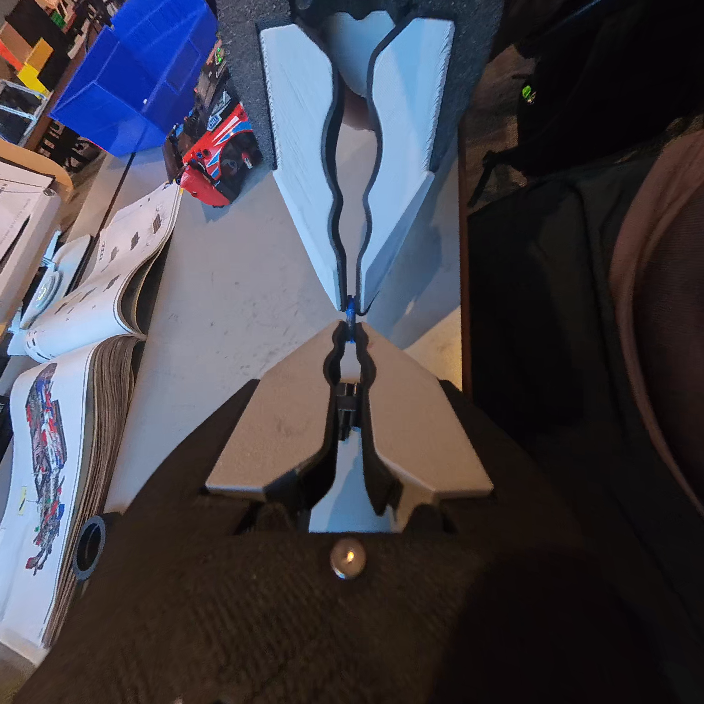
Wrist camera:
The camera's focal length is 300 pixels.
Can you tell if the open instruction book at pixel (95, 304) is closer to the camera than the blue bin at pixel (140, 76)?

yes

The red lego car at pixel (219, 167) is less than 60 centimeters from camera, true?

yes

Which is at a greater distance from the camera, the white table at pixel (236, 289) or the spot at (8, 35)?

The spot at (8, 35) is further.

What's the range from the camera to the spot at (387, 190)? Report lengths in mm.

It's about 113 millimeters away.

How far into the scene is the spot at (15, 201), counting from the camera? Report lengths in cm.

About 42.2 centimeters.

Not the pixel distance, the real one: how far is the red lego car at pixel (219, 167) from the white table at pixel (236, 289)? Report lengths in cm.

I get 12.7 centimeters.

